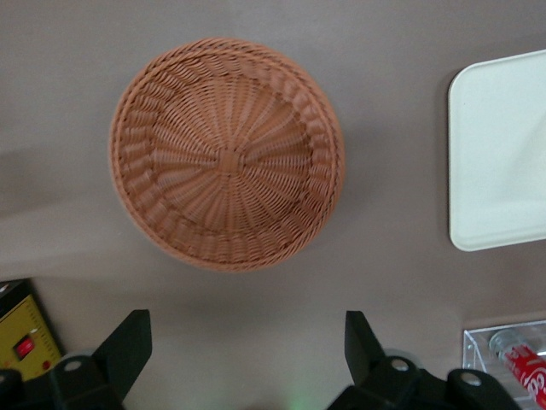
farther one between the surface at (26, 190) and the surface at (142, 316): the surface at (26, 190)
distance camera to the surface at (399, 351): 0.58 m
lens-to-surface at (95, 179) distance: 0.47 m
